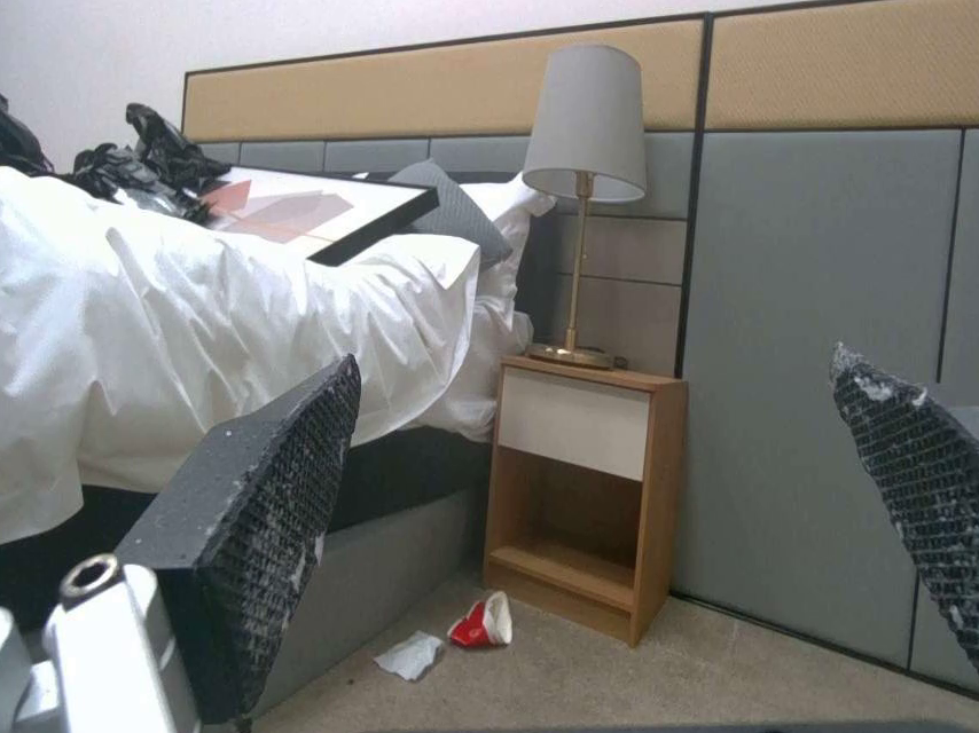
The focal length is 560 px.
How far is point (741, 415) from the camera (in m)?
1.400
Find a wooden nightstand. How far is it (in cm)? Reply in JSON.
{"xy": [587, 439], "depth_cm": 124.9}
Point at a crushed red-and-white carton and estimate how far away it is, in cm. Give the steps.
Location: (487, 625)
Edges: (459, 621), (510, 617)
Span in pixels = sqrt((510 - 459)**2 + (621 - 617)**2) = 51 px
True span ~ 11.0 cm
Depth = focal length * true span / span in pixels = 560 * 11.0 / 51 = 120.8 cm
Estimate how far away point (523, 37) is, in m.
1.728
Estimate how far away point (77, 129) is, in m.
2.681
